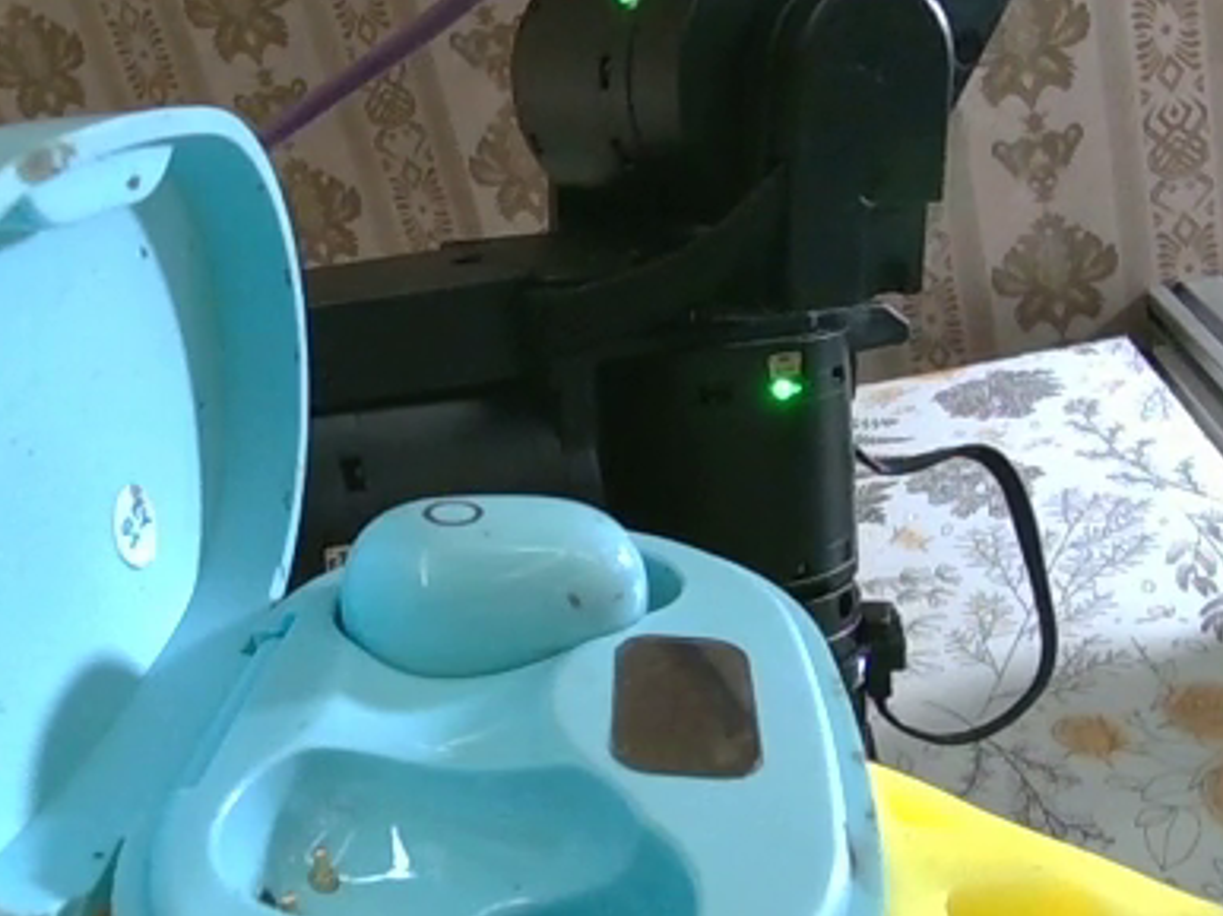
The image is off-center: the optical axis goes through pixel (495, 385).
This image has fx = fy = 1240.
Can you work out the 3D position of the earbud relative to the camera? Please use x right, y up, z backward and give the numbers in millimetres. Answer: (0, -14, -90)
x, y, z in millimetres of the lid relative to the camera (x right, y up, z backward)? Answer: (-34, -5, -84)
